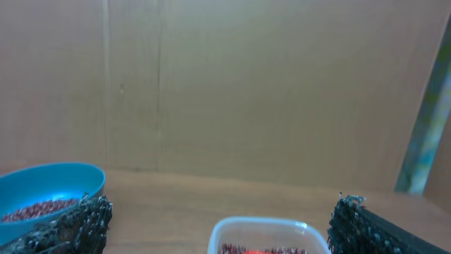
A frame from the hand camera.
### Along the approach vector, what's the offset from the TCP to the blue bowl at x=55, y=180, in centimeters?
roughly 25.8 centimeters

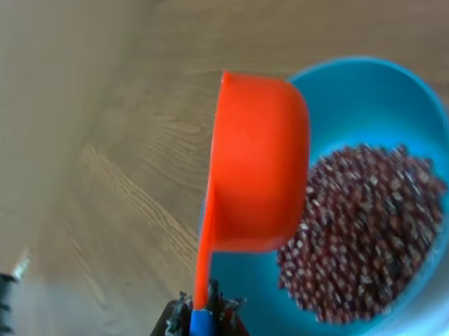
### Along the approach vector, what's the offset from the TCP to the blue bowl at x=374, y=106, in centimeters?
roughly 16.6 centimeters

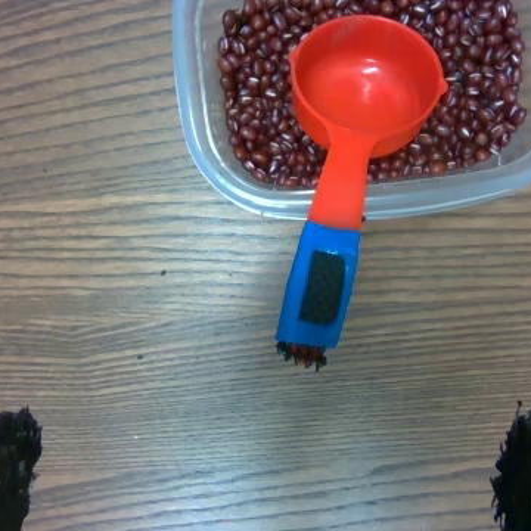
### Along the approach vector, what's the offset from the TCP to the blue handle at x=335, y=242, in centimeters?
roughly 9.3 centimeters

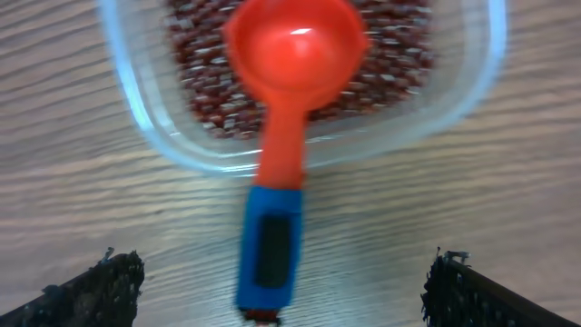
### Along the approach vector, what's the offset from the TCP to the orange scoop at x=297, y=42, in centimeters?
roughly 10.3 centimeters

